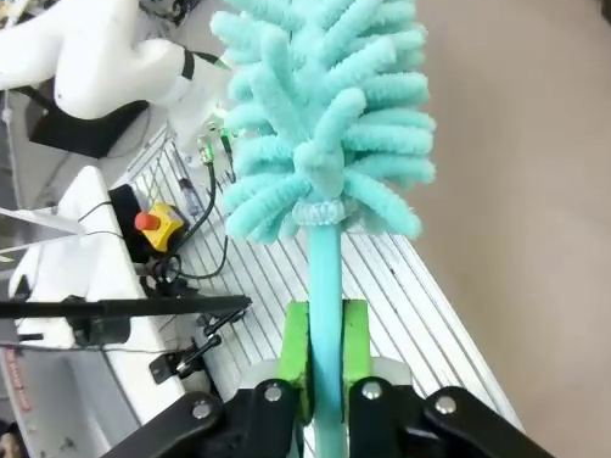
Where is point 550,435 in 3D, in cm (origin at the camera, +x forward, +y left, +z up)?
(42.4, -28.9, -24.5)

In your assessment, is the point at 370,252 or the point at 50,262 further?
the point at 50,262

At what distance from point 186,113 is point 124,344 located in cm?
48.0

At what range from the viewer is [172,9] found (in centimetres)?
200.0

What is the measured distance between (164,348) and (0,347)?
0.378 m

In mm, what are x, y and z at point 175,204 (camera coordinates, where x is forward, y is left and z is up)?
(927, 281, 54)

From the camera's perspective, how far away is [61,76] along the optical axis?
0.554 metres

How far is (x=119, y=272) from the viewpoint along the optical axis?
0.867 m

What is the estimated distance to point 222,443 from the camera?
95 millimetres

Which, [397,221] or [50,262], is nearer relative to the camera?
[397,221]

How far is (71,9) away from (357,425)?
707 mm

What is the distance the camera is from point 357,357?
11.8cm

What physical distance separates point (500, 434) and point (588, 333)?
17.39 inches

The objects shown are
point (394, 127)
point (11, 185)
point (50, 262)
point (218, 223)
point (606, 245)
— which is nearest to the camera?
point (394, 127)

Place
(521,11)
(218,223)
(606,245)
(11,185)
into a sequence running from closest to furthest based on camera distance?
(606,245)
(521,11)
(218,223)
(11,185)

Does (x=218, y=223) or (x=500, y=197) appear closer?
(x=500, y=197)

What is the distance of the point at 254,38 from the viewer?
4.50 inches

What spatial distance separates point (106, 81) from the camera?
1.896 ft

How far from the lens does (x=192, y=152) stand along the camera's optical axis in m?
0.849

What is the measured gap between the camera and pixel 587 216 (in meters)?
0.433

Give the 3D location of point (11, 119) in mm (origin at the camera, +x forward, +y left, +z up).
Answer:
(3128, 2538, 931)

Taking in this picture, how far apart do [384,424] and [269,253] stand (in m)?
0.714

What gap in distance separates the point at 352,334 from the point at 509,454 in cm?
6.0
